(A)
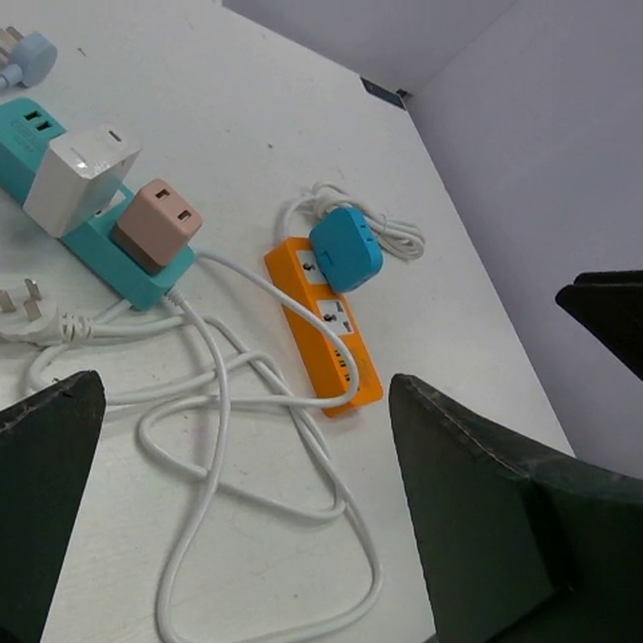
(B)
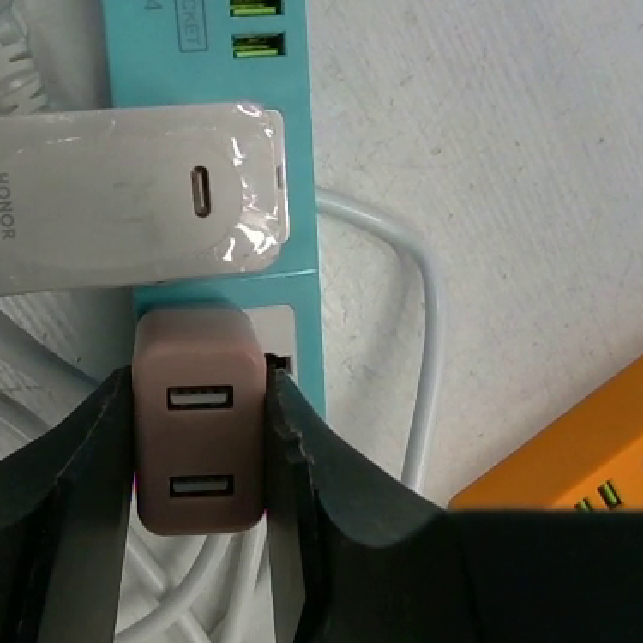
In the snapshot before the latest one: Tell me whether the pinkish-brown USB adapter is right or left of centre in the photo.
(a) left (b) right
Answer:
a
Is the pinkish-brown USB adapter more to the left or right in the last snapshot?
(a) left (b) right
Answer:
a
